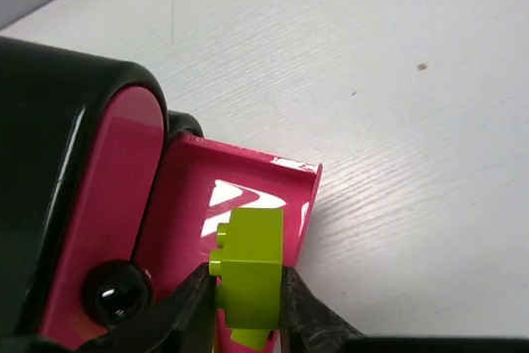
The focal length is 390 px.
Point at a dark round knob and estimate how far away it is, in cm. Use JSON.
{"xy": [115, 290], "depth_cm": 16.0}
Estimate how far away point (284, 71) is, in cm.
32.0
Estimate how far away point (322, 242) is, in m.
0.304
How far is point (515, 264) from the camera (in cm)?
27.8
